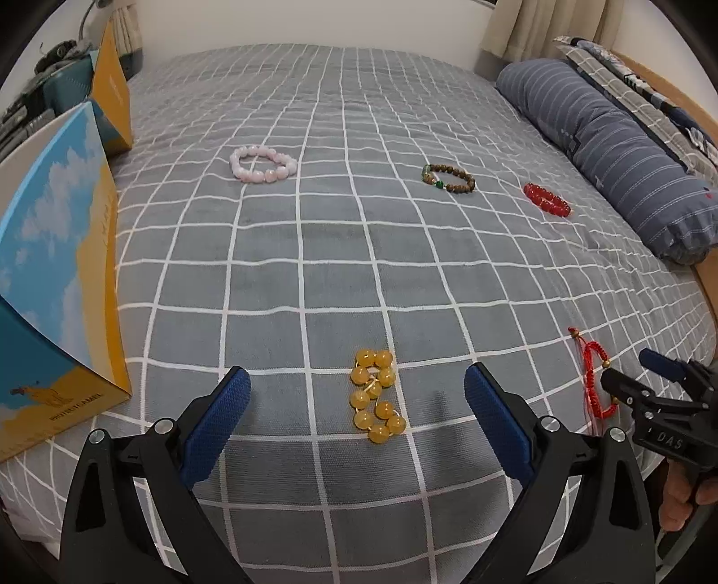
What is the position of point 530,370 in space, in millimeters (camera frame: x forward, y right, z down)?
(155, 117, 51)

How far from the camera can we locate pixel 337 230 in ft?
0.655

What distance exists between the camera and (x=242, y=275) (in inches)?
6.61

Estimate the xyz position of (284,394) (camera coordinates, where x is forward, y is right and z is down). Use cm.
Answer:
(13.3, -3.7, 5.1)

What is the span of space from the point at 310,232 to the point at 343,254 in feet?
0.102

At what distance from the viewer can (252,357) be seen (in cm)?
14.1

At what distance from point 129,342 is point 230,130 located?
12.39 inches

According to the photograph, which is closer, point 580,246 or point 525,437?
point 525,437

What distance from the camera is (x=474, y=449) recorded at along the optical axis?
4.86 inches

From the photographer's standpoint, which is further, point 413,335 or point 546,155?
point 546,155

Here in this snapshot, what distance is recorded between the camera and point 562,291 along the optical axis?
0.208m

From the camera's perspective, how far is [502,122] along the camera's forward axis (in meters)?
0.568

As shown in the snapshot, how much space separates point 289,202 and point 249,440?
0.577 ft

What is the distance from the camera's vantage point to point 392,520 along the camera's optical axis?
0.100 m

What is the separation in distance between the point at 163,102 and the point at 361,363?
2.437 ft

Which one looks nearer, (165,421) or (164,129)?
(165,421)

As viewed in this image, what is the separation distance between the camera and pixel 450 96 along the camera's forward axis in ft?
2.018

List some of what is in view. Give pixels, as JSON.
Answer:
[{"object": "blue-and-yellow cardboard box", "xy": [59, 270]}, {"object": "pink bead bracelet", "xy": [264, 164]}, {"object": "orange box", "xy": [114, 95]}, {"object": "red bead bracelet", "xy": [547, 199]}, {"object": "yellow amber bead bracelet", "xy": [375, 402]}, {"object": "striped blue pillow", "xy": [620, 148]}]
